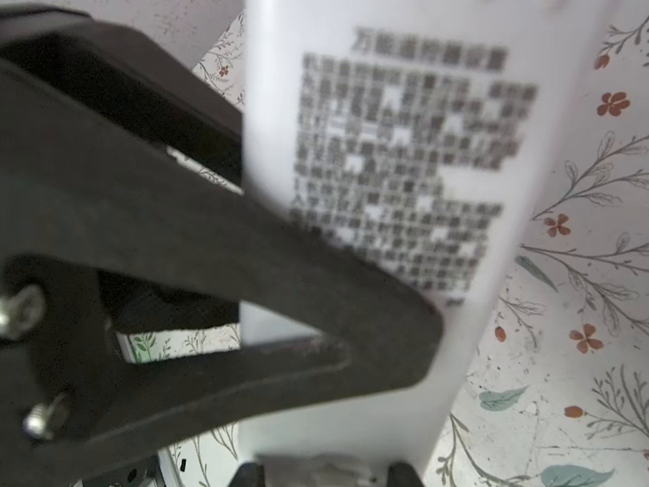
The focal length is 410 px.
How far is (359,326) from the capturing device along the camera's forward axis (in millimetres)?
65

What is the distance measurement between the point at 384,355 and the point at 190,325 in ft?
0.184

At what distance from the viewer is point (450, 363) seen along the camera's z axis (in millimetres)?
78

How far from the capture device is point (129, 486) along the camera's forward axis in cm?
31.9

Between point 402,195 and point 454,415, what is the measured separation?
0.683 feet

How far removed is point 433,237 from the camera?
2.56 inches

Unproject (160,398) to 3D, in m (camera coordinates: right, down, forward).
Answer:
(-0.029, 0.026, 0.073)

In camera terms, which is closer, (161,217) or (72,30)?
(161,217)

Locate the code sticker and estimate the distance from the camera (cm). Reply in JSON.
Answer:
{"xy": [411, 148], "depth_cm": 5.8}

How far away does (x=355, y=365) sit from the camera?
0.226 feet

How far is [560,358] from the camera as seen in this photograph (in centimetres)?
21.9

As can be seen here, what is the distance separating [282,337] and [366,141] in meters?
0.037

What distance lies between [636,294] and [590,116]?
0.350 feet

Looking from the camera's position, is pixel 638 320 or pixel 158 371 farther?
pixel 638 320

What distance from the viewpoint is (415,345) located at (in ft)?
0.222

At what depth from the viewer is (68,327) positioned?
6.6 cm

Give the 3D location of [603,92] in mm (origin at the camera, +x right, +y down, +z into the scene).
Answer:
(173, -87, 256)

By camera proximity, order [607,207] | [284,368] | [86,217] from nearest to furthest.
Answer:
1. [86,217]
2. [284,368]
3. [607,207]
